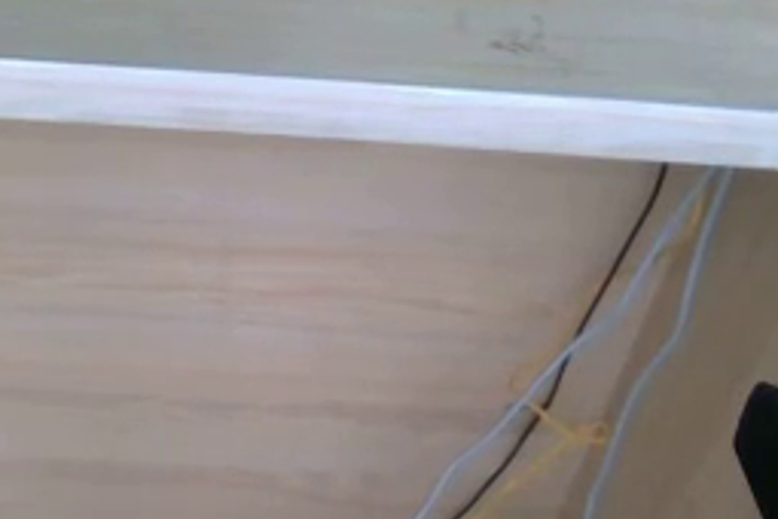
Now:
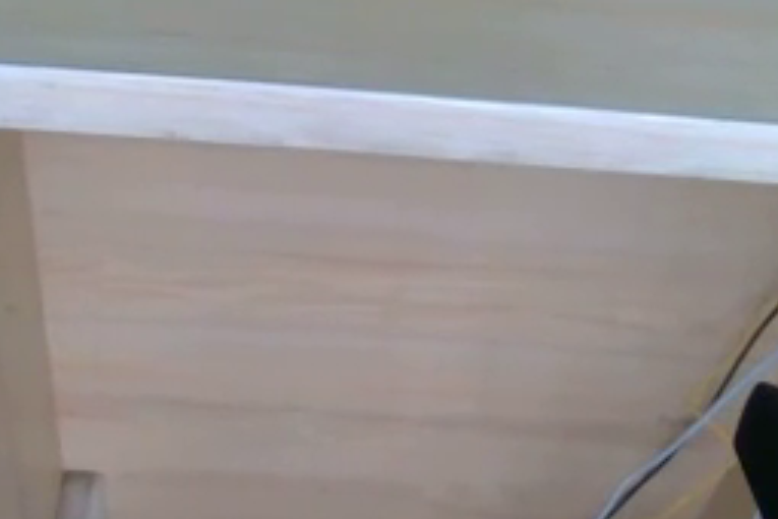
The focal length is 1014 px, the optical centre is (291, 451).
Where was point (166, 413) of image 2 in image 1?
[12, 400]
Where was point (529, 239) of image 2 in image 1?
[341, 222]
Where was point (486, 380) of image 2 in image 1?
[323, 365]
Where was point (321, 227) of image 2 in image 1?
[132, 211]
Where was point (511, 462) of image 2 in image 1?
[363, 449]
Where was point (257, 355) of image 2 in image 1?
[92, 341]
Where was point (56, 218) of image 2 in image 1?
out of view
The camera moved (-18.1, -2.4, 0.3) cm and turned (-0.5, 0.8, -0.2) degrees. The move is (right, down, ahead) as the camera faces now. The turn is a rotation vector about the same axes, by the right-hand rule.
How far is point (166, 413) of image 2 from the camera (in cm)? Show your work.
In image 1: (12, 400)
Lens distortion: small
With the camera's turn undone = (12, 400) rotated by (0.5, -0.8, 0.2) degrees = (-3, 390)
Disparity in x = -3 - 166 = -169 px
Pixels from centre = -3 - 291 = -294 px
Depth = (focal length × move right - pixels from centre × move ahead) / disparity = (1014 × (-18.1) - (-294) × 0.3) / (-169) = (-18353.4 - (-88.2)) / (-169) = -18265.2 / (-169) = 108.1 cm
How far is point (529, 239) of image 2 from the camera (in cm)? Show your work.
In image 1: (341, 222)
Lens distortion: small
With the camera's turn undone = (341, 222) rotated by (0.5, -0.8, 0.2) degrees = (328, 213)
Disparity in x = 328 - 529 = -201 px
Pixels from centre = 328 - 291 = 37 px
Depth = (focal length × move right - pixels from centre × move ahead) / disparity = (1014 × (-18.1) - 37 × 0.3) / (-201) = (-18353.4 - 11.1) / (-201) = -18364.5 / (-201) = 91.4 cm
